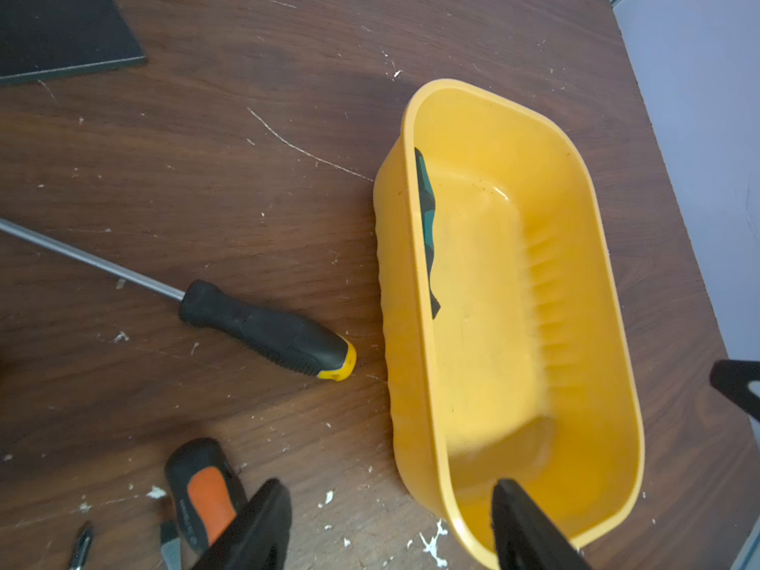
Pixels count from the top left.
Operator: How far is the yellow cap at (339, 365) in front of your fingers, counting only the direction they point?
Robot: Approximately 79 millimeters.
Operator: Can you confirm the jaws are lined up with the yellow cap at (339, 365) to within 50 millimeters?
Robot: yep
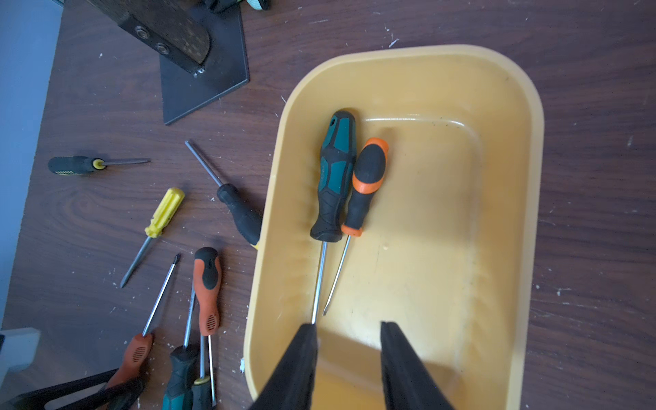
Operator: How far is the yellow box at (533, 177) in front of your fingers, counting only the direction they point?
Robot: Approximately 54 millimeters.
